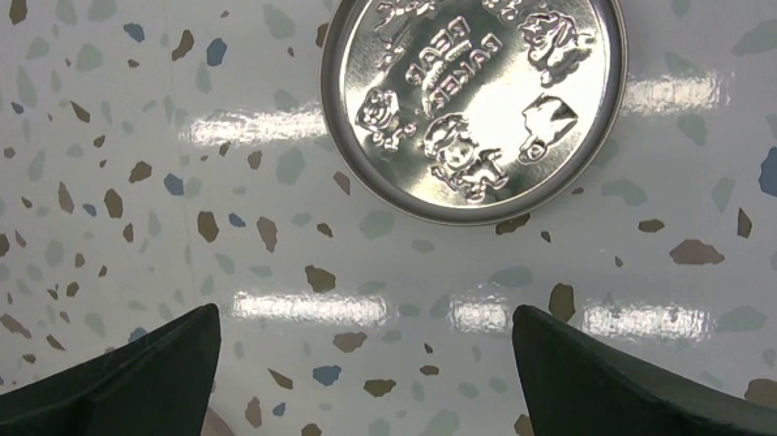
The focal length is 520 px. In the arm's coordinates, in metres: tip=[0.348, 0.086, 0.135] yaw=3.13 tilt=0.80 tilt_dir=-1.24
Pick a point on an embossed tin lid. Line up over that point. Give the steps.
Embossed tin lid: at (473, 60)
Going straight down, the gripper lands at: (445, 261)
Gap right in the image: about 0.013 m
Gap up in the image: about 0.097 m
Image right, in the arm's axes = (cos(yaw), sin(yaw)) = (cos(3.13), sin(3.13)) = (-1.000, 0.012)
Image up, in the arm's axes = (-sin(yaw), cos(yaw)) = (-0.012, -1.000)
Move = gap right * image right + gap up * image up = 0.013 * (-1.000, 0.012) + 0.097 * (-0.012, -1.000) = (-0.014, -0.097) m
Target = tip + move = (0.348, 0.086) + (-0.014, -0.097) = (0.334, -0.011) m
Length of the move = sqrt((-0.014)^2 + (-0.097)^2) = 0.098 m
Lined up already (within 0.02 m)? 0.098 >= 0.02, so no
